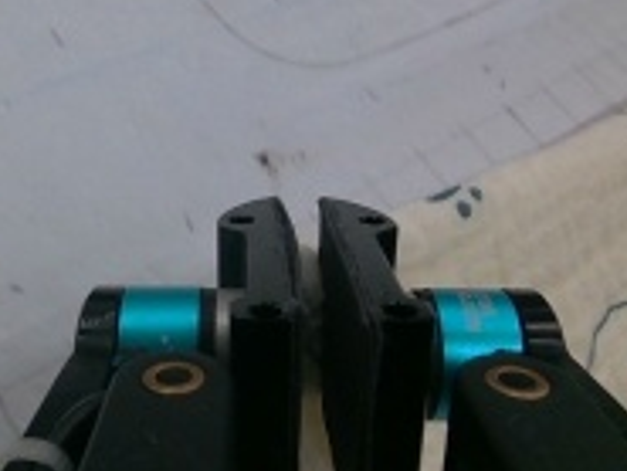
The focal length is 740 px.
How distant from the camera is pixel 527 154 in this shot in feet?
0.691

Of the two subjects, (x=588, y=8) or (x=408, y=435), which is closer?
(x=408, y=435)

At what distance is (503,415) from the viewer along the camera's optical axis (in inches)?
2.68

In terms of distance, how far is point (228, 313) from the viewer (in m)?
0.083

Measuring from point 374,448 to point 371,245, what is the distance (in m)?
0.026

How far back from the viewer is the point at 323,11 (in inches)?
8.24

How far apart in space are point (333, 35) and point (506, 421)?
156 millimetres

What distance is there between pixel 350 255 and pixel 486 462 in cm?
3.3

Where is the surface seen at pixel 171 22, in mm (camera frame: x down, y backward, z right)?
(-55, -185, -37)

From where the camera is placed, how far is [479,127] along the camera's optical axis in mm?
209

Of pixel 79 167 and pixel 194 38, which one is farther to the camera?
pixel 194 38

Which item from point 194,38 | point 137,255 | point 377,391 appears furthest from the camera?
point 194,38

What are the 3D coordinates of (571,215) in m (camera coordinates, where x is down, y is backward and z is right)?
(-0.005, -0.194, 0.064)

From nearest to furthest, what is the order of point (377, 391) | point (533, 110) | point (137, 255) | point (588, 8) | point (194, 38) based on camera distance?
point (377, 391) < point (137, 255) < point (194, 38) < point (533, 110) < point (588, 8)

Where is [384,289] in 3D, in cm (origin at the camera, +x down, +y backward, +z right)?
(0.6, -8.5, 0.8)

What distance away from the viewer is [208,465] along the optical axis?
59 mm

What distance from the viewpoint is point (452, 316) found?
8.5 cm

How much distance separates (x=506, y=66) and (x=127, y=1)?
114 millimetres

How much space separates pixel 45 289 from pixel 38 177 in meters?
0.026

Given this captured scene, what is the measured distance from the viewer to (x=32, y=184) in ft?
0.481

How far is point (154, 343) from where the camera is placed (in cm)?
8.2

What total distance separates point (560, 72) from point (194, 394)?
0.660 feet

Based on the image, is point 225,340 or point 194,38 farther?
point 194,38
